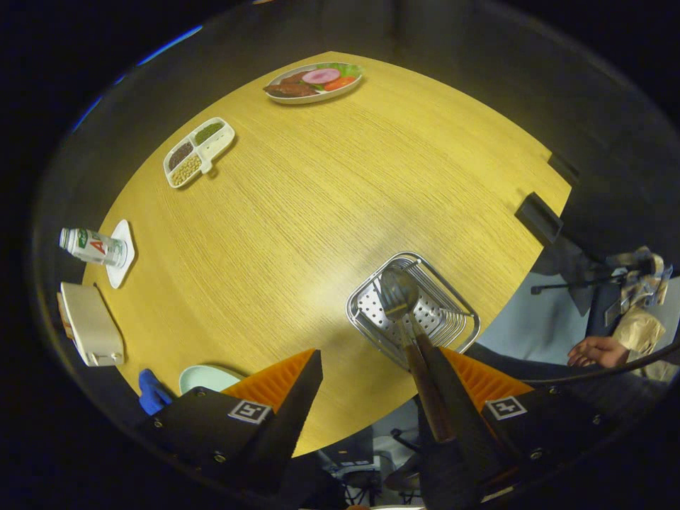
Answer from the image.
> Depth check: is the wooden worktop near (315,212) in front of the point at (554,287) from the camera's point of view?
Yes.
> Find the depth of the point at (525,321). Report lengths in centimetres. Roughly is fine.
The distance between the lens and the point at (525,321) is 84 centimetres.
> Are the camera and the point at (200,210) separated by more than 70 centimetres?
No.
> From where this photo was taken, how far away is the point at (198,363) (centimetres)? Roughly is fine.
The distance from the camera to the point at (198,363) is 26 centimetres.
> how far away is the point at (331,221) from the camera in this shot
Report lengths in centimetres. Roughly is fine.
The point at (331,221) is at a depth of 27 centimetres.
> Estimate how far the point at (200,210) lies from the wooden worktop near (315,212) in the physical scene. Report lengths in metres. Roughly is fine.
The 3D distance between the wooden worktop near (315,212) and the point at (200,210) comes to 0.20 metres.
